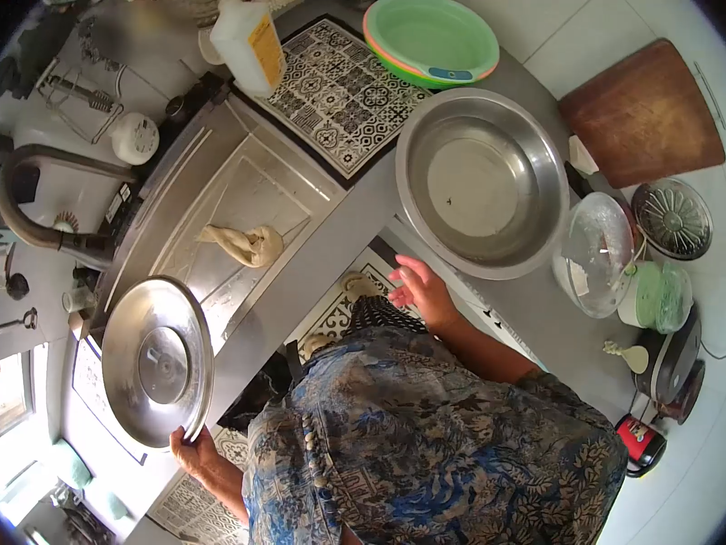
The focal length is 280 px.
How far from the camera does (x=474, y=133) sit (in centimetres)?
48.2

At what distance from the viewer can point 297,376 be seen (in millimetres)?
442

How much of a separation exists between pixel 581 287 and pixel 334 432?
0.625 meters

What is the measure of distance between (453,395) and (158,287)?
51.8cm

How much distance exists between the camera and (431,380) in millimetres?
255

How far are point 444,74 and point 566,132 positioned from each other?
1.304 feet

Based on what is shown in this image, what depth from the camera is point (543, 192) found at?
0.462 meters

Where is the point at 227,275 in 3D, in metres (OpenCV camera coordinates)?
(-0.382, 0.007, 0.728)

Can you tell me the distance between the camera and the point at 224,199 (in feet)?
2.259

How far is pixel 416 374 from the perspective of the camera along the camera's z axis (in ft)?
0.876

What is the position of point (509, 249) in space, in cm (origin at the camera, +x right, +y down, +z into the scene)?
(28.6, -4.6, 49.3)

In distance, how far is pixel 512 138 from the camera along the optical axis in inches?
19.13

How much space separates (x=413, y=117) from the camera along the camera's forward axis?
0.409m

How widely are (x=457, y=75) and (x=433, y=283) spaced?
371mm

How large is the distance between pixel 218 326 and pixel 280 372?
26.8 cm

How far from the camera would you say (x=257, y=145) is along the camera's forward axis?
67.5 cm

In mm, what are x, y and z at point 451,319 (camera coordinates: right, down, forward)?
(132, 70, 401)

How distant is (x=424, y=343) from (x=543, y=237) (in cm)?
31.1

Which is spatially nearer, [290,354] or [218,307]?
[290,354]
